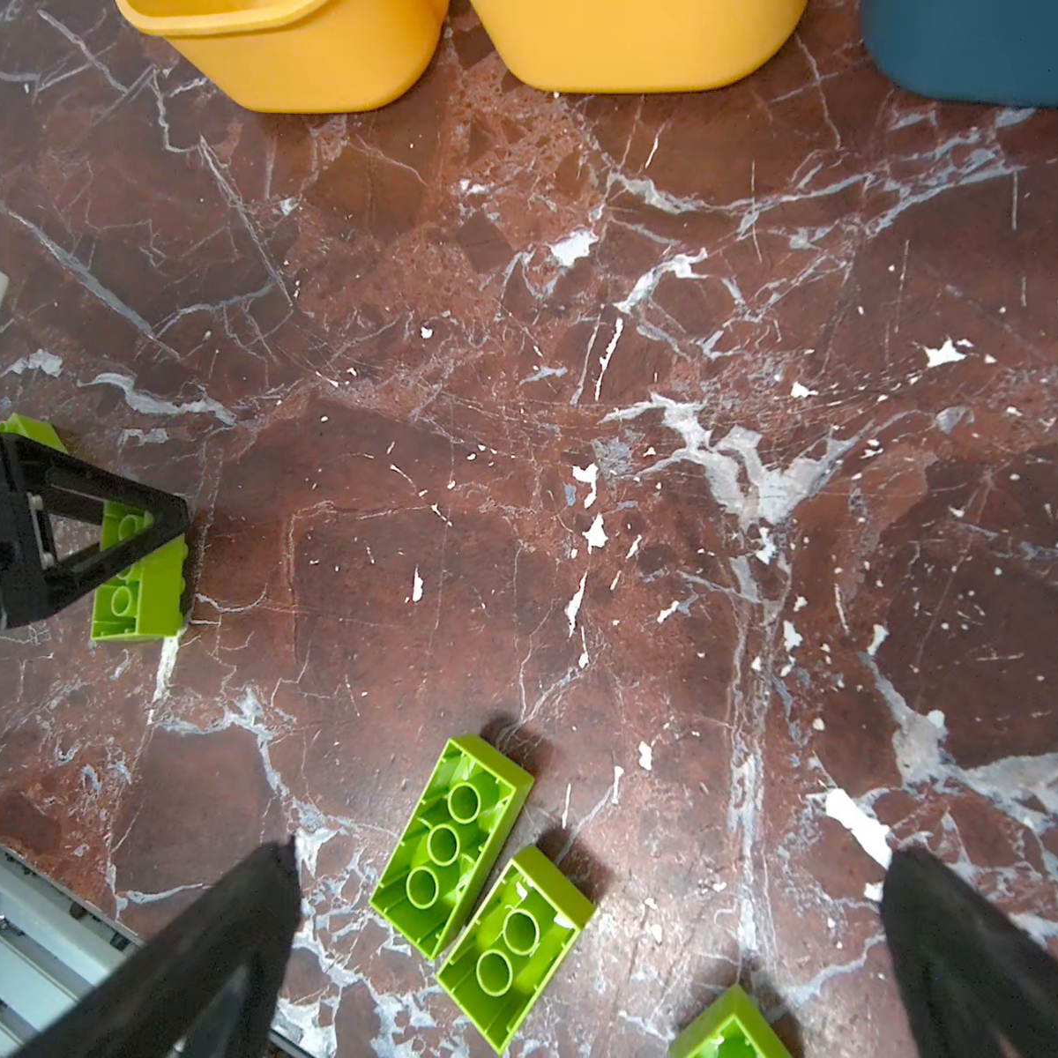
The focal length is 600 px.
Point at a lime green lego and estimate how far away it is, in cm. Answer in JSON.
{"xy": [536, 912], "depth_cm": 20.4}
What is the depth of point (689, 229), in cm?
25.4
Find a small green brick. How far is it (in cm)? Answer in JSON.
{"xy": [736, 1011], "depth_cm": 18.2}
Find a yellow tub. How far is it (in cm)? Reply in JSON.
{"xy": [577, 46], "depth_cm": 24.7}
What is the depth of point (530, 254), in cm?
27.6
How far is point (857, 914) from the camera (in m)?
0.20
